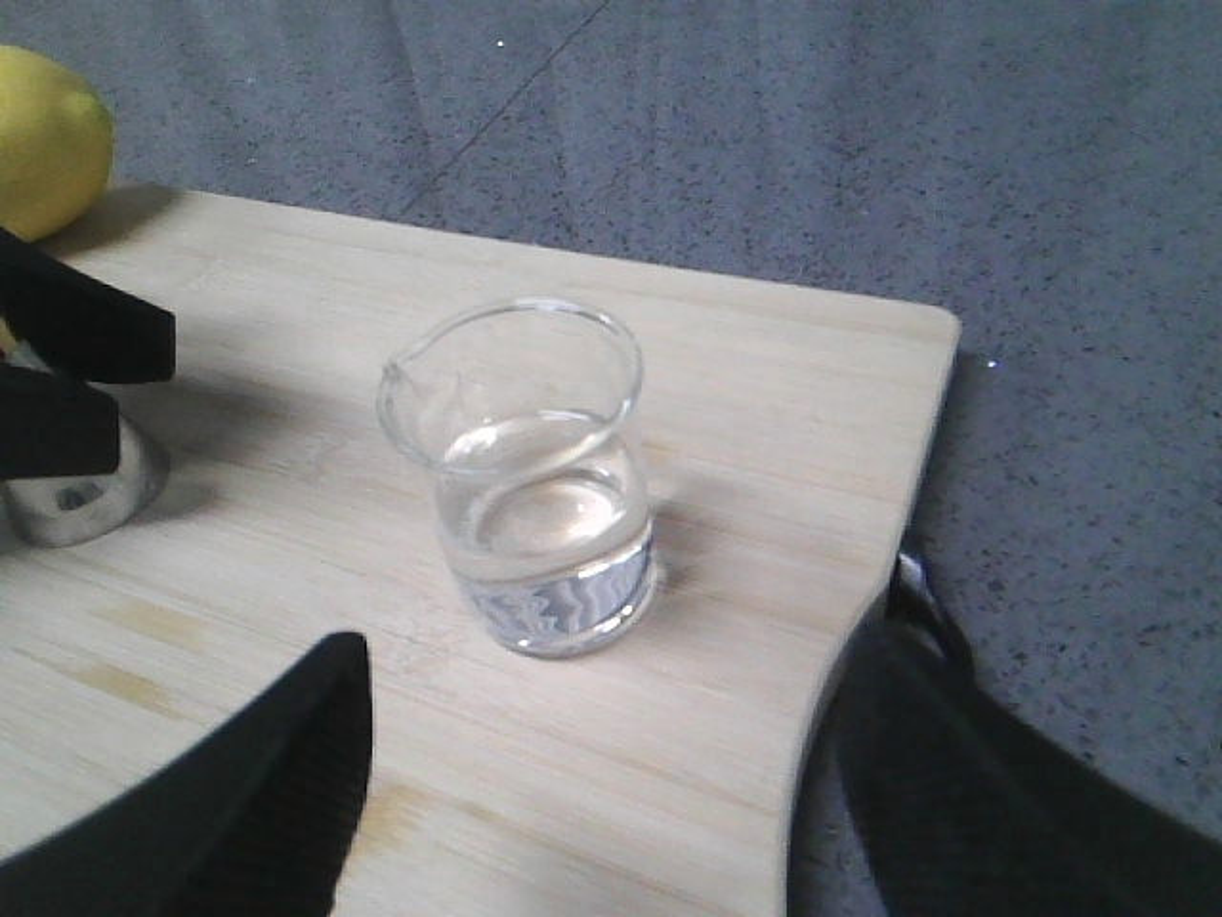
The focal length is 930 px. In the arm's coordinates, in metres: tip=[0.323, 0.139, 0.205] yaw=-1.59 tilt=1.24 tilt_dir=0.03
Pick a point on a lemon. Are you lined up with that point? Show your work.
Lemon: at (58, 134)
Going straight down, the gripper lands at: (673, 906)
Error right in the picture ≈ -0.188 m
Error up in the picture ≈ 0.245 m
Picture right, in the arm's axes = (cos(yaw), sin(yaw)) = (cos(-1.59), sin(-1.59)) = (-0.019, -1.000)
Picture up, in the arm's axes = (-sin(yaw), cos(yaw)) = (1.000, -0.019)
Move = error right × picture right + error up × picture up = -0.188 × (-0.019, -1.000) + 0.245 × (1.000, -0.019) = (0.249, 0.183) m
New position = tip + move = (0.323, 0.139) + (0.249, 0.183) = (0.572, 0.322) m
Distance to move = √(0.249² + 0.183²) = 0.309 m
Lined up (within 0.02 m)? 0.309 ≥ 0.02, so no
